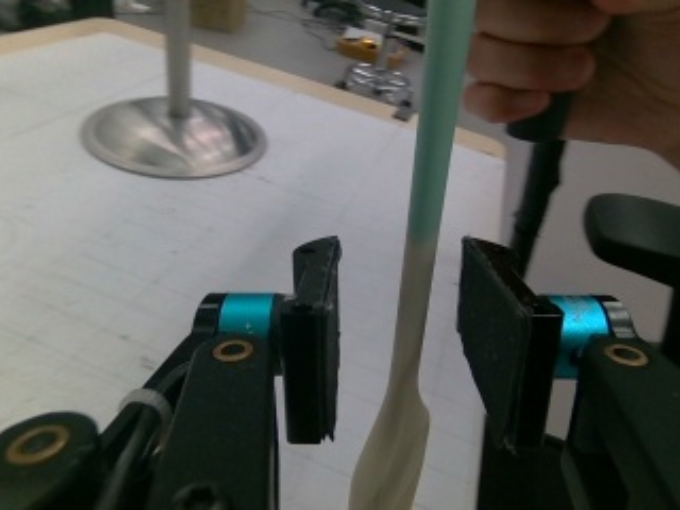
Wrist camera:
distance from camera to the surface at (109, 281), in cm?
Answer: Approx. 25.9 centimeters.
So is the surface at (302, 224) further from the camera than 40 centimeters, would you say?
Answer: No.
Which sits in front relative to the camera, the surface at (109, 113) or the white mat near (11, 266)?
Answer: The white mat near (11, 266).
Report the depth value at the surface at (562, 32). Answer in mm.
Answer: Approx. 149 millimeters.
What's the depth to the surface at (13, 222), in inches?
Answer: Approx. 11.1 inches.
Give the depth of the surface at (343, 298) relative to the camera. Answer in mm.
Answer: Approx. 281 millimeters.
